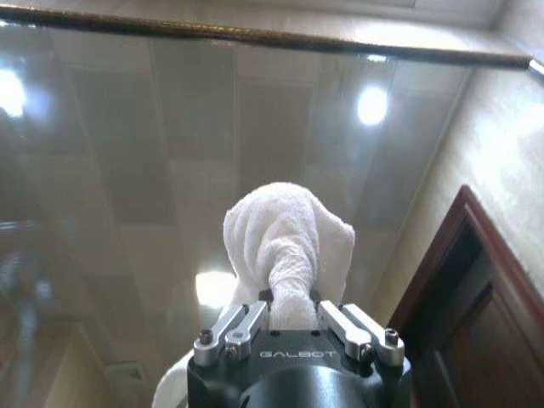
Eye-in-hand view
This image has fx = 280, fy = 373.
shallower of pixel column 317, row 120 and pixel column 135, row 390: Pixel column 317, row 120
viewer distance to pixel column 479, row 30: 92.4 cm
farther from camera (pixel column 36, row 298 vs pixel column 104, row 125): Pixel column 36, row 298
camera depth of pixel column 322, row 79: 100.2 cm
3D distance between pixel column 104, row 125 and pixel column 317, row 120: 80.8 cm
